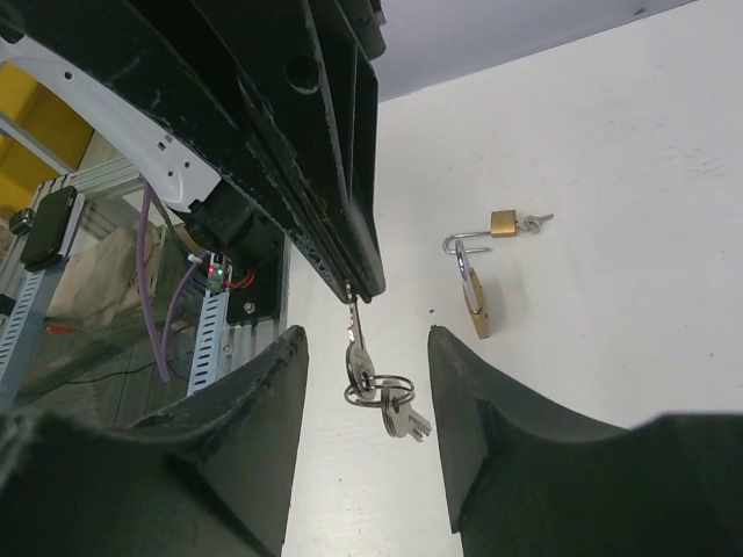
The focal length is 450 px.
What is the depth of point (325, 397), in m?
0.465
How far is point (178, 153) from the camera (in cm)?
43.3
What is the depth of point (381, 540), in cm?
38.1
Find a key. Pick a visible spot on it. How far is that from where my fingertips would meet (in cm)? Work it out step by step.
Where the fingertips would meet: pixel (368, 335), depth ≈ 14.9 cm
Key: pixel (401, 420), depth ≈ 14.8 cm
Forward = object depth - fingertip depth = 14.8 - 14.9 = -0.1 cm
Right of the fingertips ≈ 1.1 cm
Down from the fingertips ≈ 2.8 cm
Distance = √(forward² + right² + down²) = √((-0.1)² + 1.1² + 2.8²) = 3.0 cm
